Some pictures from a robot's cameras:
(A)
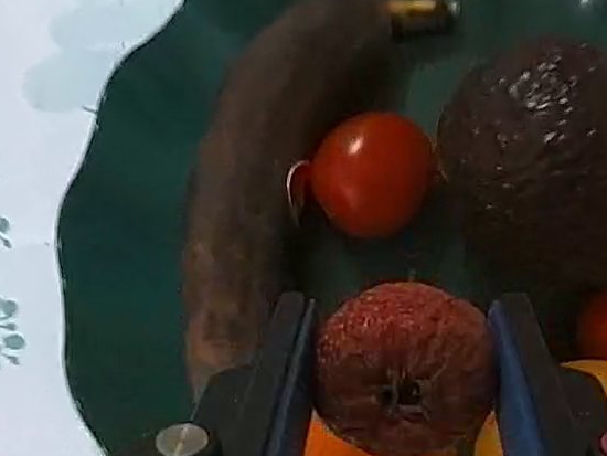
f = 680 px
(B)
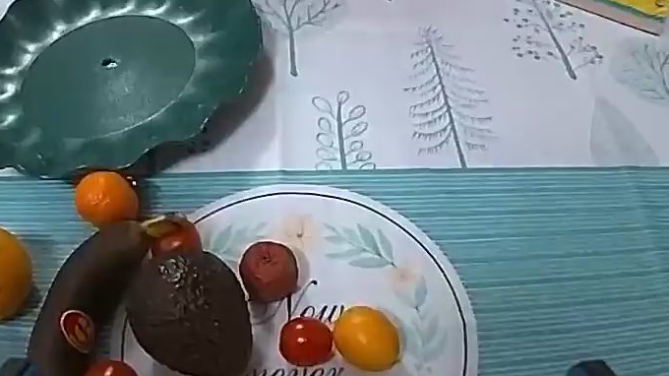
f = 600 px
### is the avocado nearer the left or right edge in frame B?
Left

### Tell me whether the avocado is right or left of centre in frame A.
Right

